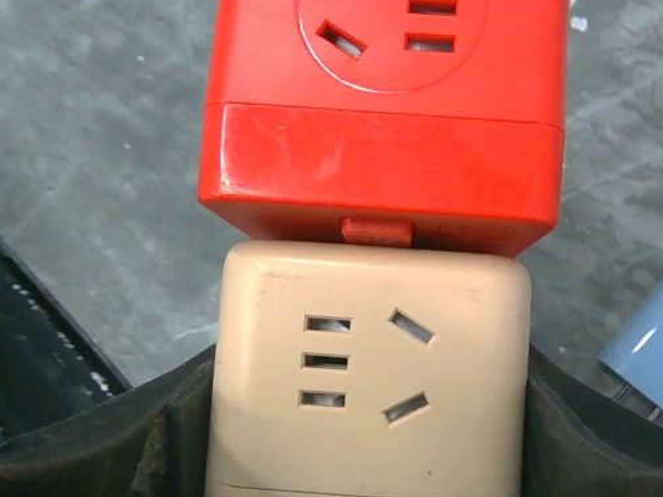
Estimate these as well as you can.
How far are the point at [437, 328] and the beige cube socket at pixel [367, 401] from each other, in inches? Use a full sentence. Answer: A straight line from the point at [437, 328] to the beige cube socket at pixel [367, 401] would be 0.7 inches long.
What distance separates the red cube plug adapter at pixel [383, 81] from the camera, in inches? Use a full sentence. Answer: Looking through the camera, the red cube plug adapter at pixel [383, 81] is about 3.6 inches away.
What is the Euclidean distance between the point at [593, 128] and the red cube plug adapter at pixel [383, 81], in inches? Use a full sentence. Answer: The real-world distance between the point at [593, 128] and the red cube plug adapter at pixel [383, 81] is approximately 6.7 inches.
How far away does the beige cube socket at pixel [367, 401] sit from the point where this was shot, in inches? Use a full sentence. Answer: Measured from the camera, the beige cube socket at pixel [367, 401] is 3.7 inches away.
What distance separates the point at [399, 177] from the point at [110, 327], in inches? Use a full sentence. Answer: The point at [399, 177] and the point at [110, 327] are 9.4 inches apart.
